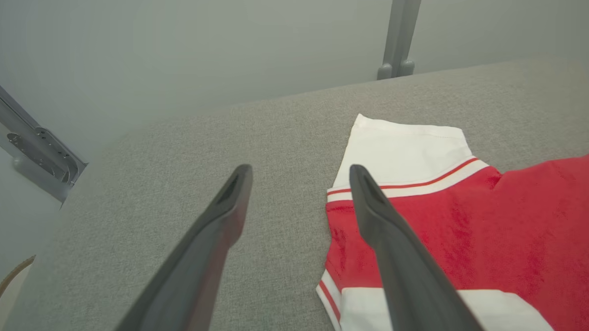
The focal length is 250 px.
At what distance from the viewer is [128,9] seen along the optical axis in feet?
1.595

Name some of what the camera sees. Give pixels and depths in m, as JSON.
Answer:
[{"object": "garment", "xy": [522, 227], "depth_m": 0.195}, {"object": "grey post", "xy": [397, 38], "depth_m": 0.629}]

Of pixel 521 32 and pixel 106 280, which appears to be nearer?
pixel 106 280

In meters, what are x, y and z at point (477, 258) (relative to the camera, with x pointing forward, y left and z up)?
(0.184, -0.140, -0.071)

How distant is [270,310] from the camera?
0.611 ft

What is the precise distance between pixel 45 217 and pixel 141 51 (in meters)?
0.481

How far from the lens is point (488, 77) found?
379mm

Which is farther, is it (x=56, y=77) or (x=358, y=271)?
(x=56, y=77)

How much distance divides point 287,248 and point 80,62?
2.209 ft

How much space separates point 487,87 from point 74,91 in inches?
34.65

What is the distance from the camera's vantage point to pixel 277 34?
573 millimetres

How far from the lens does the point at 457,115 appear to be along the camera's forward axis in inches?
12.15

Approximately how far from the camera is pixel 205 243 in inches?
2.77

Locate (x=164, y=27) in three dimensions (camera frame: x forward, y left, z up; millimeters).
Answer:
(522, 289, 308)

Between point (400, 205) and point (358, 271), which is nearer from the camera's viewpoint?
point (358, 271)

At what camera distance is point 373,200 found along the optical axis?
8.4 cm

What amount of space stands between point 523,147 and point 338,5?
1.567 ft

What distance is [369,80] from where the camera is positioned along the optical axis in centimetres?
70.2
